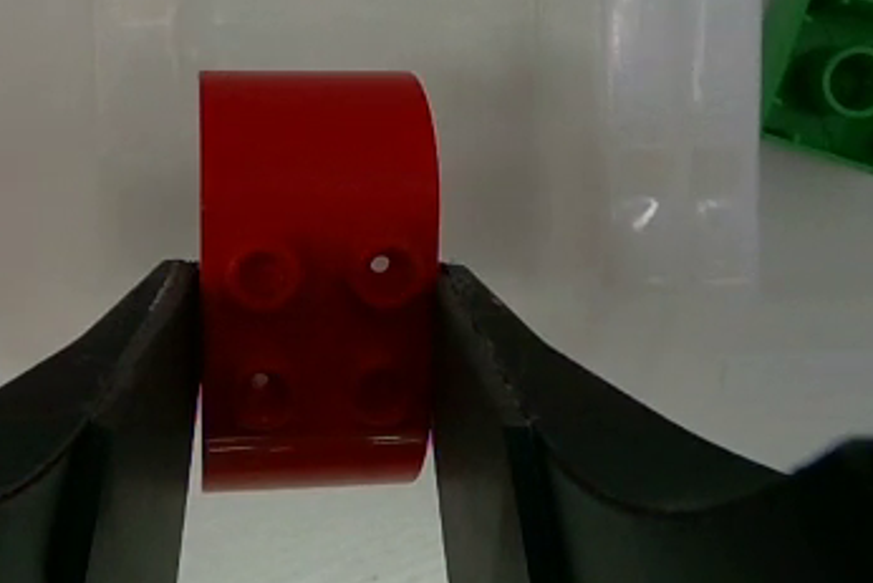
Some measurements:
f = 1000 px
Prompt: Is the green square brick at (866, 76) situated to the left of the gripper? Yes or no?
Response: No

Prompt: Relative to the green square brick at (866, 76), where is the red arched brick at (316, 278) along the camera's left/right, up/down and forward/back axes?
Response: Left by 10.8 cm, down by 3.1 cm, back by 6.5 cm

